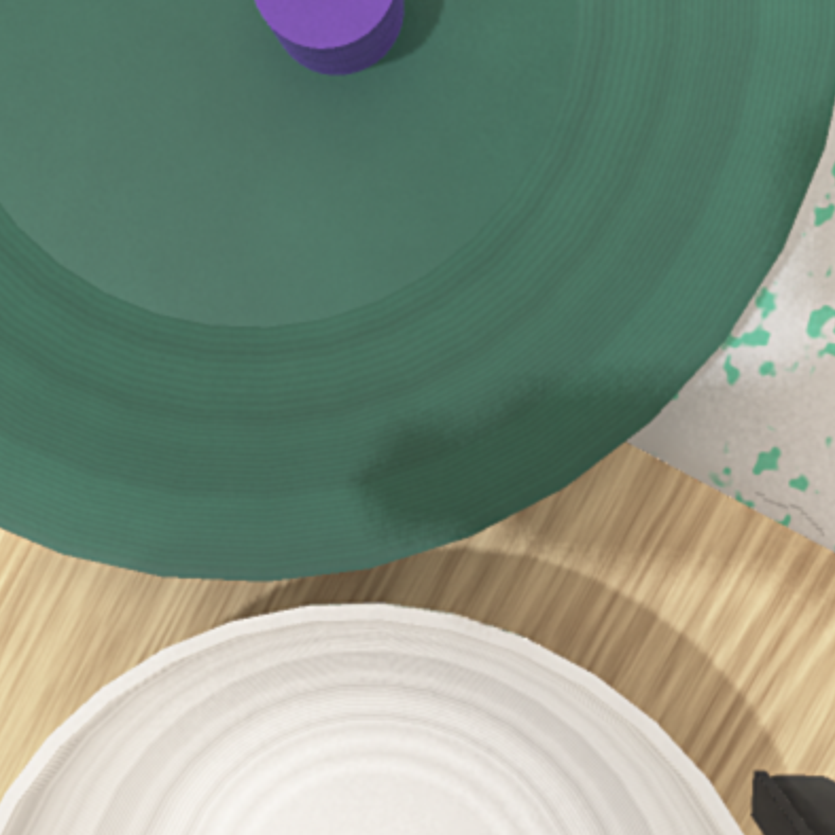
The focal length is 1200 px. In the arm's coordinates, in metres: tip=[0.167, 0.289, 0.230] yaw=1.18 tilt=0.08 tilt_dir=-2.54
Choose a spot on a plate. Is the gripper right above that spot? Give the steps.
Plate: at (236, 221)
Spot straight below the gripper: (383, 532)
Error right in the picture ~ -0.039 m
Error up in the picture ~ 0.069 m
Picture right, in the arm's axes = (cos(yaw), sin(yaw)) = (cos(1.18), sin(1.18)) = (0.381, 0.925)
Picture up, in the arm's axes = (-sin(yaw), cos(yaw)) = (-0.925, 0.381)
Move = error right * picture right + error up * picture up = -0.039 * (0.381, 0.925) + 0.069 * (-0.925, 0.381) = (-0.079, -0.010) m
New position = tip + move = (0.167, 0.289) + (-0.079, -0.010) = (0.088, 0.279) m
Length of the move = sqrt((-0.079)**2 + (-0.010)**2) = 0.080 m
Lined up (within 0.02 m)? 0.080 >= 0.02, so no
